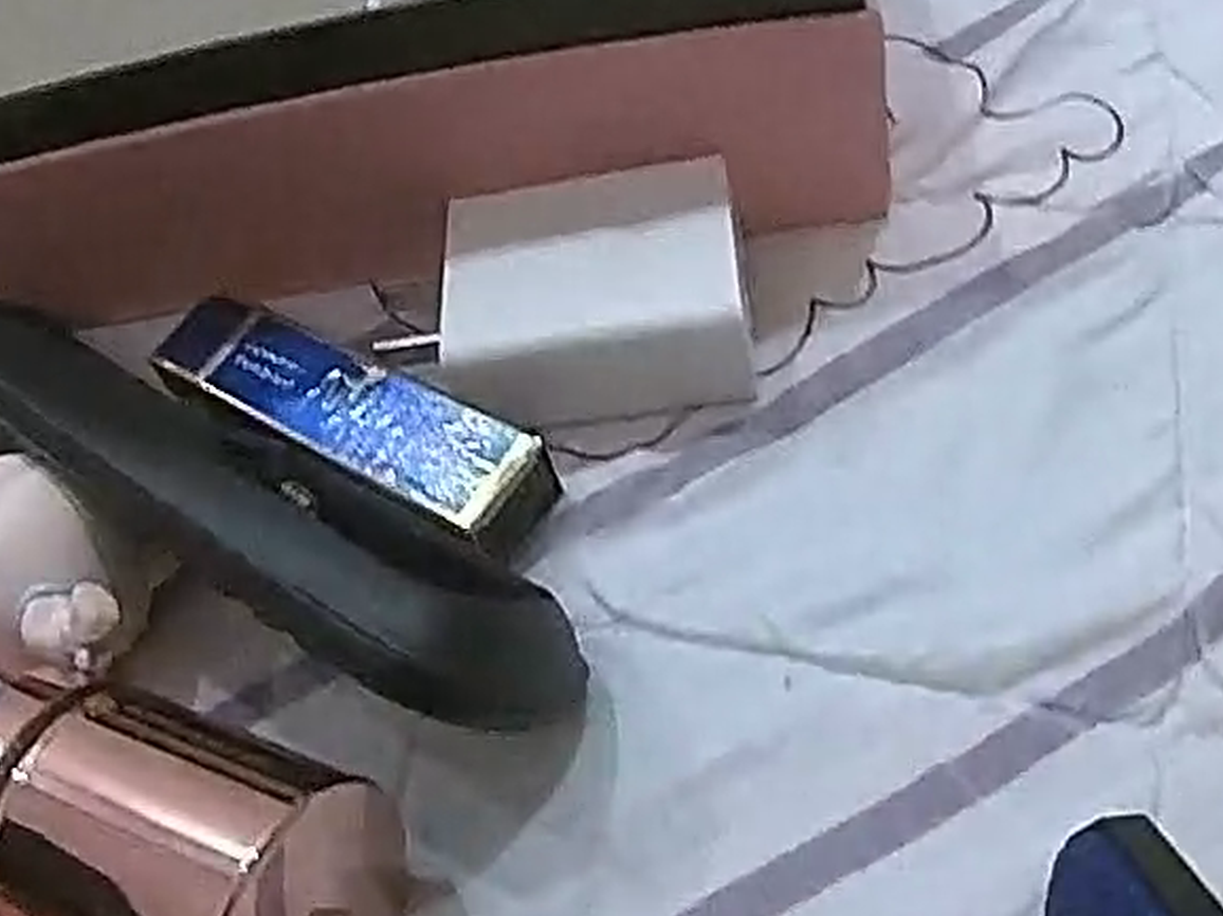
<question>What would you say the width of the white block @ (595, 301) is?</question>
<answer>4.9 centimeters</answer>
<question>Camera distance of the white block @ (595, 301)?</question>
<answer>20.5 centimeters</answer>
